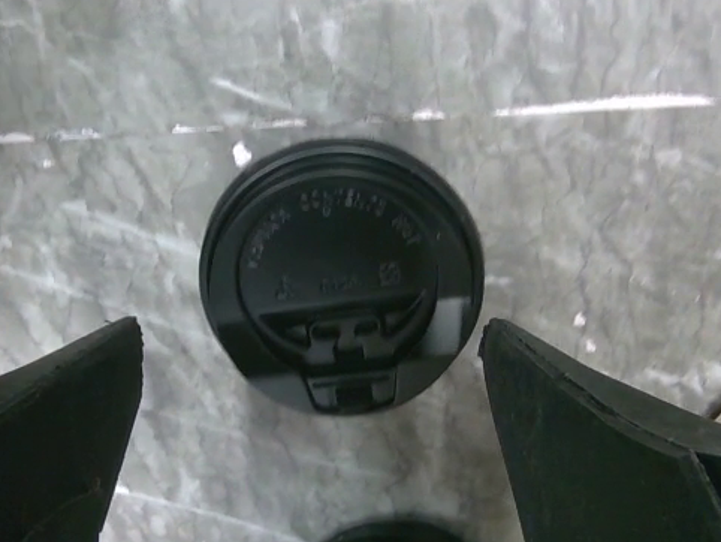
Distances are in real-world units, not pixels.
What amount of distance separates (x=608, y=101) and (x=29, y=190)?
17.8 cm

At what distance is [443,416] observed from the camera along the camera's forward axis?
21.1cm

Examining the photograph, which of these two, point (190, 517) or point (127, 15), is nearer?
point (127, 15)

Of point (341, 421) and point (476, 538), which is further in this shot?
point (476, 538)

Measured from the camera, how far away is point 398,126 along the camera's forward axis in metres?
0.174

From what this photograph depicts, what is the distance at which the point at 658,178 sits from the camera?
18.0 cm

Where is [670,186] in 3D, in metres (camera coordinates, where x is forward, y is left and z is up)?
(0.181, -0.094, 0.026)

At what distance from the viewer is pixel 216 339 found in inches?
7.27

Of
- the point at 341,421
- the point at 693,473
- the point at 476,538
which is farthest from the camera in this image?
the point at 476,538

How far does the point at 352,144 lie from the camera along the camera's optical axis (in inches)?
6.76

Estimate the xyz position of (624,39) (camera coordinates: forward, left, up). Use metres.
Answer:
(0.165, -0.074, 0.065)

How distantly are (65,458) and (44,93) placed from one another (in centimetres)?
11.6

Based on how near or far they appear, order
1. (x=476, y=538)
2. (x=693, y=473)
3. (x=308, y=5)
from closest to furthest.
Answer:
(x=693, y=473) → (x=308, y=5) → (x=476, y=538)

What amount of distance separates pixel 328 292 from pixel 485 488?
0.344 ft

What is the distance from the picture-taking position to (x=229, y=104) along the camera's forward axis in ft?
0.560

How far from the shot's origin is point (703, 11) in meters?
0.163

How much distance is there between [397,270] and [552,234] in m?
0.052

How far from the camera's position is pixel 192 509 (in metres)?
0.227

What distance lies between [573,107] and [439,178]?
0.143 ft

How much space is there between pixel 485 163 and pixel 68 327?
0.149 m

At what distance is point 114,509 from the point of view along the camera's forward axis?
0.228m

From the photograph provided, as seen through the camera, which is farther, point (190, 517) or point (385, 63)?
point (190, 517)

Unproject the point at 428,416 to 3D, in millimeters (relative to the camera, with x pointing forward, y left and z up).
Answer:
(211, -24, -52)
